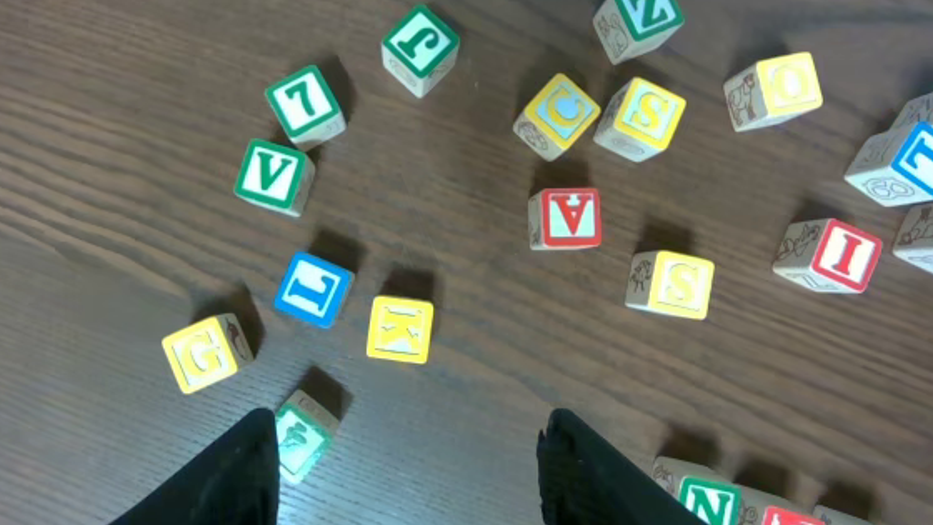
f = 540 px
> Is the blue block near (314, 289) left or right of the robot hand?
Left.
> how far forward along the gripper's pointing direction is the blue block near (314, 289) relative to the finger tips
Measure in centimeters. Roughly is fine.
16 centimeters.
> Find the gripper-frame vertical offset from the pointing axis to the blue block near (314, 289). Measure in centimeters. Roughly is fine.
Down: 6 centimeters.
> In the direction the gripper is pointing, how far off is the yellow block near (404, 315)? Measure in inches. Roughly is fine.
6 inches.
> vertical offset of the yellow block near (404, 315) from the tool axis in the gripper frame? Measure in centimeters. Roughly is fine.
Down: 7 centimeters.
